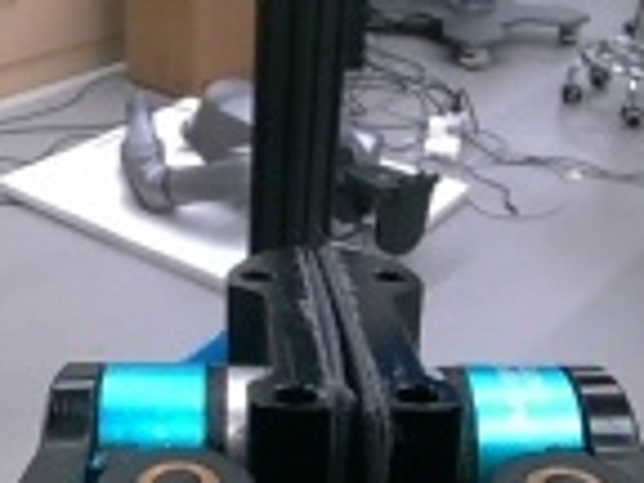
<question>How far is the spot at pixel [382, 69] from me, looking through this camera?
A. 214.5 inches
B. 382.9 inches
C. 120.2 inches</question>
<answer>C</answer>
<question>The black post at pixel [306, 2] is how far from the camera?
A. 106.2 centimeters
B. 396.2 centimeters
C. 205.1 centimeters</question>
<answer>A</answer>
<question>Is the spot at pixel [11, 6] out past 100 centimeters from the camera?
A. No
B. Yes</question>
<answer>B</answer>
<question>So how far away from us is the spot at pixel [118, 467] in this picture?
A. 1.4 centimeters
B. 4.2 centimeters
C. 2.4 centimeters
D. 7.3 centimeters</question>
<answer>D</answer>
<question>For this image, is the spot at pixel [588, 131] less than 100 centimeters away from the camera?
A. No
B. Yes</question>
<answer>A</answer>
